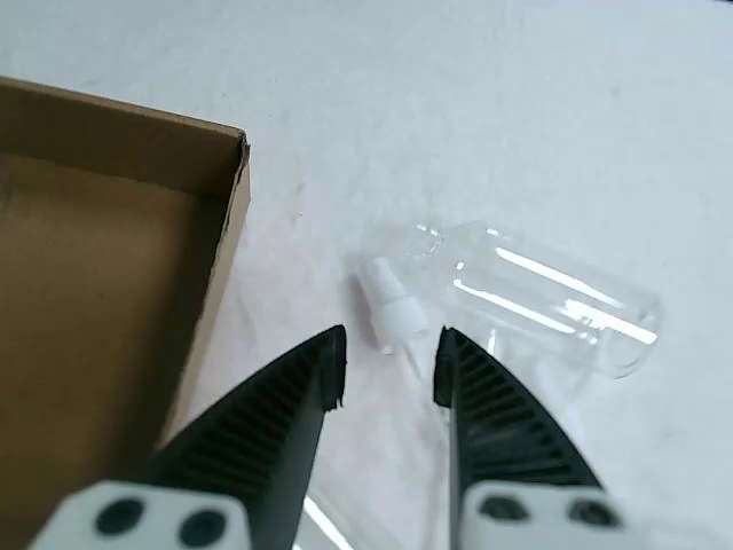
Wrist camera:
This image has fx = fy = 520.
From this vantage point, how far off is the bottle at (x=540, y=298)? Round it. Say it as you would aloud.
twenty-six centimetres
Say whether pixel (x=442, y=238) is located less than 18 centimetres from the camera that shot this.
no
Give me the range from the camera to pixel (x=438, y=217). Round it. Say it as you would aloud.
twenty-seven centimetres
